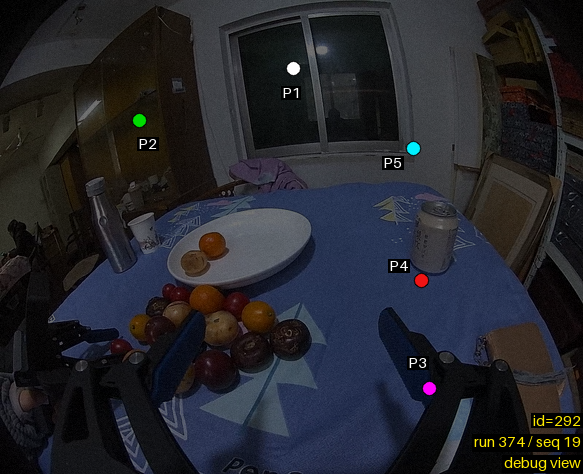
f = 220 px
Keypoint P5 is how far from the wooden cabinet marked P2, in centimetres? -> 176.3cm.
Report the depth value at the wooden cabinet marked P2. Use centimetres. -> 101.6cm.
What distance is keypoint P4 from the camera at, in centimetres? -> 27.2cm.
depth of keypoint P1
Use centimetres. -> 116.0cm.
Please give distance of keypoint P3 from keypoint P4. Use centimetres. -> 25.2cm.
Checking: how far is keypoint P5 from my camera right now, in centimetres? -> 115.5cm.
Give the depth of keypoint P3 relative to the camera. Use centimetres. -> 5.7cm.
